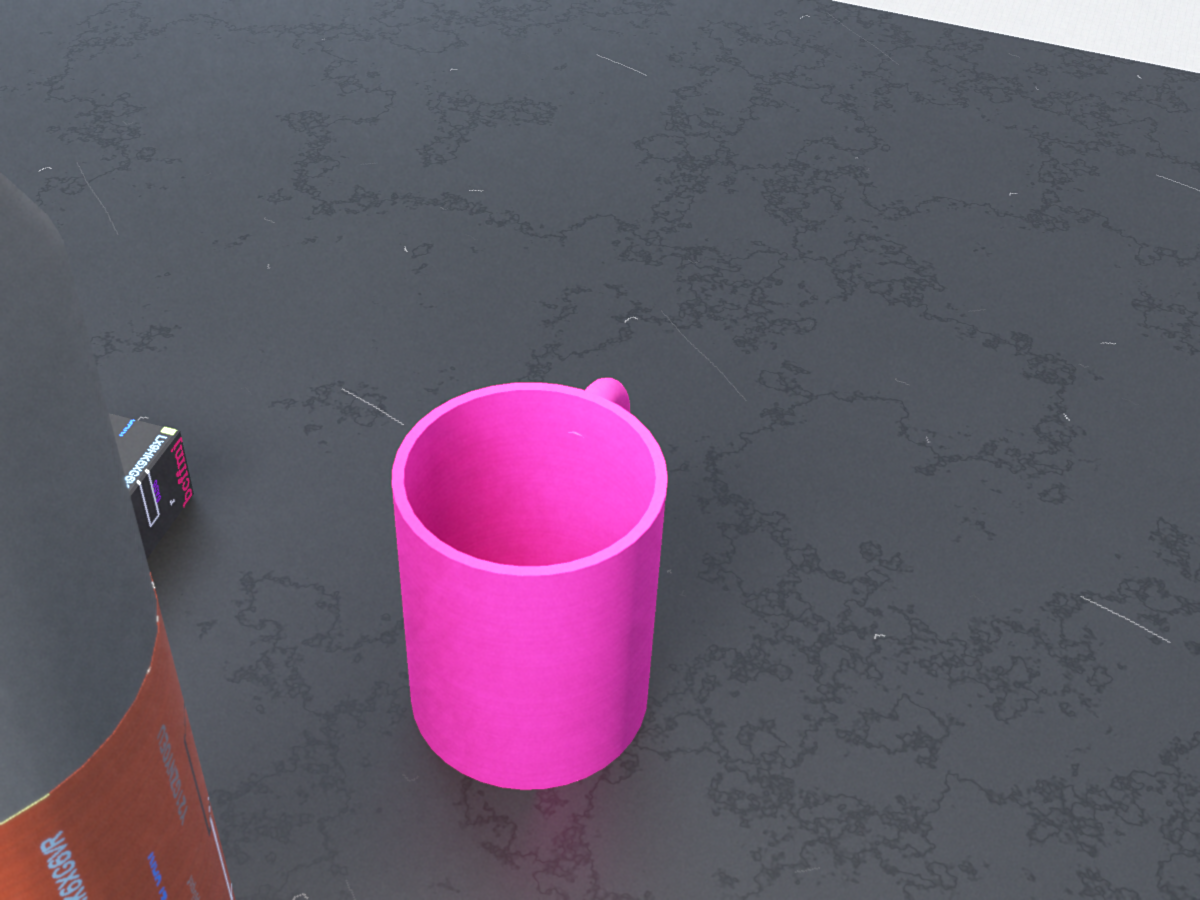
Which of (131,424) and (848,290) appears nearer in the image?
(131,424)

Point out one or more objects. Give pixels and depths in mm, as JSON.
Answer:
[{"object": "mug", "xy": [533, 633], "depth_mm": 387}]

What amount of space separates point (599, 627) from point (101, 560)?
0.570 feet

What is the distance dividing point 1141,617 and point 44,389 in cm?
38.2

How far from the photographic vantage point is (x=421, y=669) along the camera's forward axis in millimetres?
422

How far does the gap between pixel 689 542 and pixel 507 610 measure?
0.455 ft

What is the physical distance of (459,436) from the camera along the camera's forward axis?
0.424 meters

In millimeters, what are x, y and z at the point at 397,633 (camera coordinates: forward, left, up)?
(476, 64, -58)

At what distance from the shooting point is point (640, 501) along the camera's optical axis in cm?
42.4

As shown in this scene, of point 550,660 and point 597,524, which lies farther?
point 597,524

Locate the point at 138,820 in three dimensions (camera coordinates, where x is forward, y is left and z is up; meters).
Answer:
(0.278, 0.085, -0.068)

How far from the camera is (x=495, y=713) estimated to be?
41.2 centimetres

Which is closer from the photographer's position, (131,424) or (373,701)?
(373,701)

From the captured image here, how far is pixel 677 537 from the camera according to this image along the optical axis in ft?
1.674

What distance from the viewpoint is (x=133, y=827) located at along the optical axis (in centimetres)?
27.7

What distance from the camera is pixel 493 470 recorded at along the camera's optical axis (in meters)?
0.441

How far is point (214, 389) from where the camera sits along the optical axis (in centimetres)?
55.7

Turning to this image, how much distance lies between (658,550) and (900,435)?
0.178 metres
